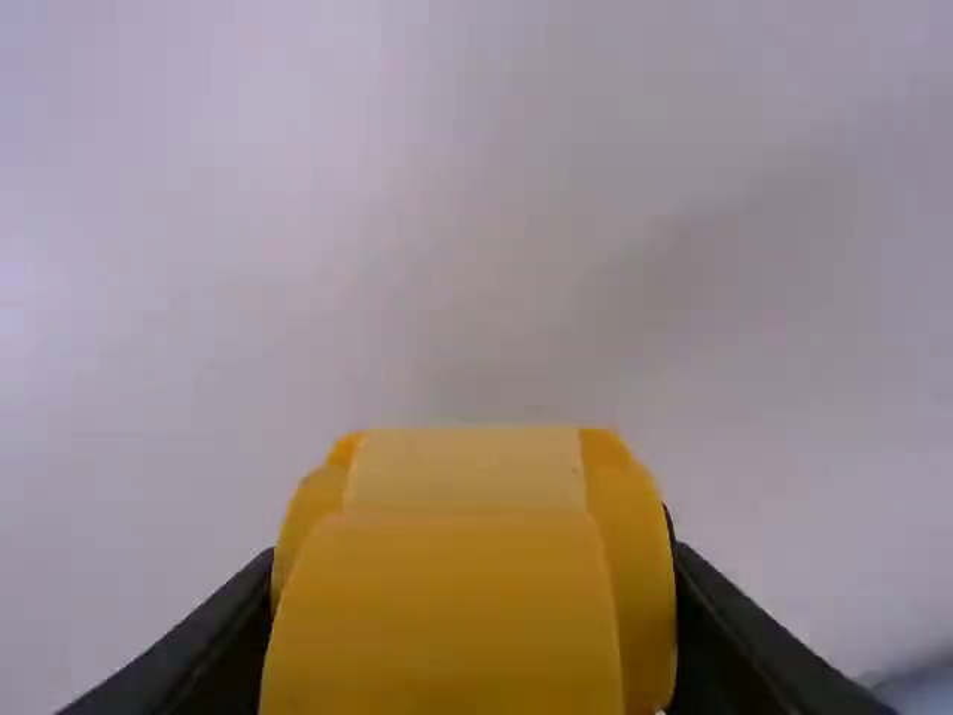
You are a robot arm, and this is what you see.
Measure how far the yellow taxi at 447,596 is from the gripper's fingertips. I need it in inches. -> 1.5 inches
